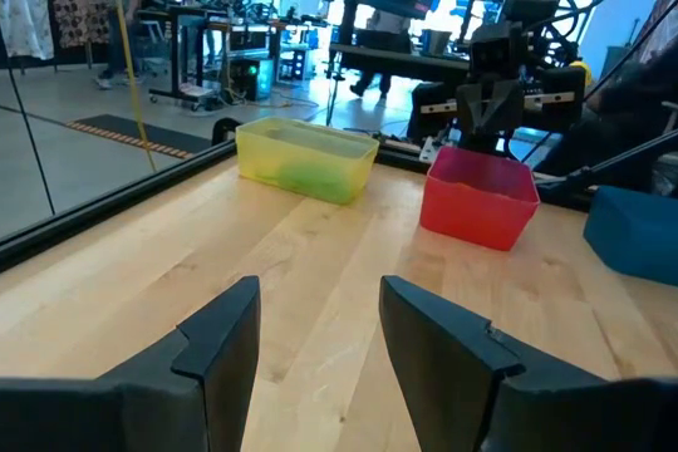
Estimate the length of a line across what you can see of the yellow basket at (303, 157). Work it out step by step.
Actual size ~ 18.8 cm
Edge pixels: (236, 142), (368, 174)
Size in pixels = sqrt((368 - 236)**2 + (174 - 142)**2) = 136 px
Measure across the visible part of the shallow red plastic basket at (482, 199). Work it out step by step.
Actual size ~ 12.1 cm
Edge pixels: (426, 183), (534, 213)
Size in pixels = sqrt((534 - 426)**2 + (213 - 183)**2) = 112 px
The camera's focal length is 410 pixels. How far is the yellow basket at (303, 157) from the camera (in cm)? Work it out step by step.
Depth = focal length * actual size / size in pixels = 410 * 18.8 / 136 = 56.7 cm
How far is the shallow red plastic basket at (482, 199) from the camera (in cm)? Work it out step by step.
Depth = focal length * actual size / size in pixels = 410 * 12.1 / 112 = 44.3 cm
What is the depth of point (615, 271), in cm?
46.6
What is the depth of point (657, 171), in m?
0.63
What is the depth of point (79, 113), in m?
3.32
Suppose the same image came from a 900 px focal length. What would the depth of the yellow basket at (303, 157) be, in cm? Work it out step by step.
Depth = focal length * actual size / size in pixels = 900 * 18.8 / 136 = 124.4 cm
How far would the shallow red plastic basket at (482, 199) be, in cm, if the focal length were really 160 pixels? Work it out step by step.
Depth = focal length * actual size / size in pixels = 160 * 12.1 / 112 = 17.3 cm
